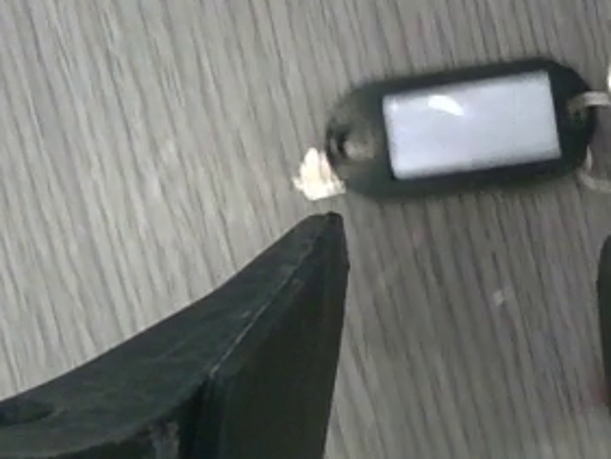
Prompt: How far is the spot at pixel x=403, y=427 from where the picture was taken? Answer in cm.
Response: I'd say 17.9 centimeters.

Prompt: How much distance separates the camera from the black tag at x=468, y=125? Answer in cm.
Response: Its depth is about 16.3 centimeters.

Prompt: Tell me: the spot at pixel x=253, y=303 or the spot at pixel x=309, y=188, which is nearer the camera?
Response: The spot at pixel x=253, y=303 is closest.

